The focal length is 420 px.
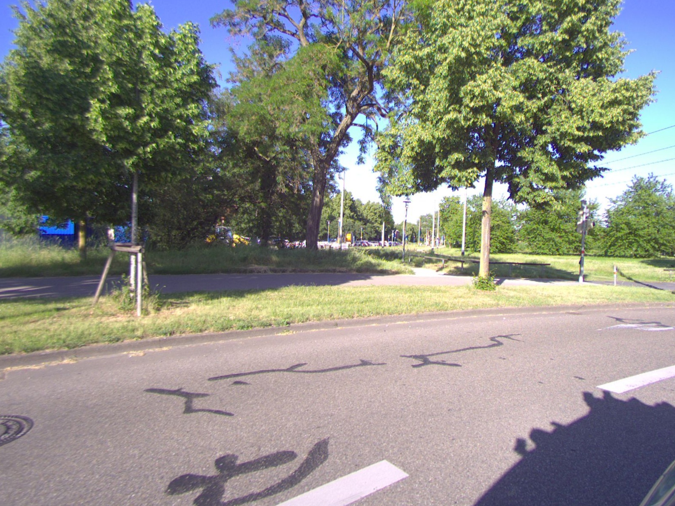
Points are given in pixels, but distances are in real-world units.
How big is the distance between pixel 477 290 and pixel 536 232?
4927 cm

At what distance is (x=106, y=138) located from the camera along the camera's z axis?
6.91 metres

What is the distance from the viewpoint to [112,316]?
717 cm

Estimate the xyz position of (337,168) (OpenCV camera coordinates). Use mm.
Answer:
(15, -5378, 27788)

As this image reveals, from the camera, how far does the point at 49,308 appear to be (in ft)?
24.8

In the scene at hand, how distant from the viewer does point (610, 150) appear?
12.8m

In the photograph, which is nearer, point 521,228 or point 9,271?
point 9,271

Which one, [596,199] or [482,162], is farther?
[596,199]

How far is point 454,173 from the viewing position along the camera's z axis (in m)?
11.6

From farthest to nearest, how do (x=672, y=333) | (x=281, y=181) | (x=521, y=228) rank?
1. (x=521, y=228)
2. (x=281, y=181)
3. (x=672, y=333)

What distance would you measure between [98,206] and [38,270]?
2513 mm

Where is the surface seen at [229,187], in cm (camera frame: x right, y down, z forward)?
(-665, -391, 2645)

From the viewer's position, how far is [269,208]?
28.6m

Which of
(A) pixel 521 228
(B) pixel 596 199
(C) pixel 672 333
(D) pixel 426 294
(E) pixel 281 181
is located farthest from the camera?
(A) pixel 521 228

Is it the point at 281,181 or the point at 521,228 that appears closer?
the point at 281,181

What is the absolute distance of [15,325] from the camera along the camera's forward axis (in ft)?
20.8

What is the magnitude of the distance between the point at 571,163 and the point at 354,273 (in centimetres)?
867

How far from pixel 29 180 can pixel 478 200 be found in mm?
55834

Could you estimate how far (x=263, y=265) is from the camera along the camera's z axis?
16581 mm

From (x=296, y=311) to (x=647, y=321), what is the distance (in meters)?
7.61

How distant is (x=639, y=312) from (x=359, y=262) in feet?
36.3

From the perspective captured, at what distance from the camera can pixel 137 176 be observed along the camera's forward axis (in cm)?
804

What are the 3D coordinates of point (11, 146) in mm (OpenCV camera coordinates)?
(-10086, -3180, 13411)
